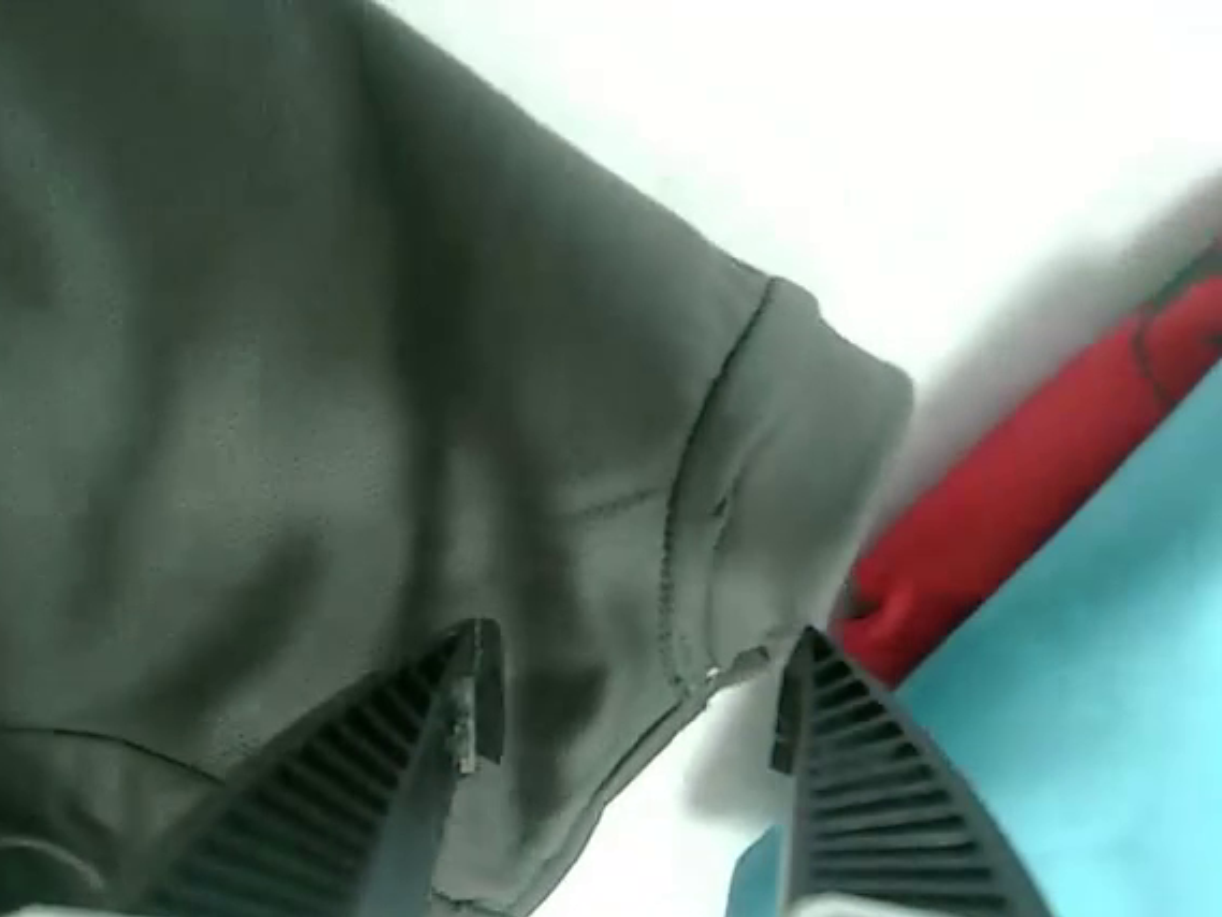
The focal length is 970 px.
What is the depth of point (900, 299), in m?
0.155
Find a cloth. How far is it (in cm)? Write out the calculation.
Pixel: (967, 535)
Edges: (1005, 421), (1082, 501)
Apparent size = sqrt((1082 - 1005)^2 + (501 - 421)^2) = 111 px
Actual size: about 1.8 cm
Depth = focal length * actual size / apparent size = 970 * 1.8 / 111 = 15.7 cm
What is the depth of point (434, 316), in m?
0.147
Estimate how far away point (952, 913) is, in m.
0.082
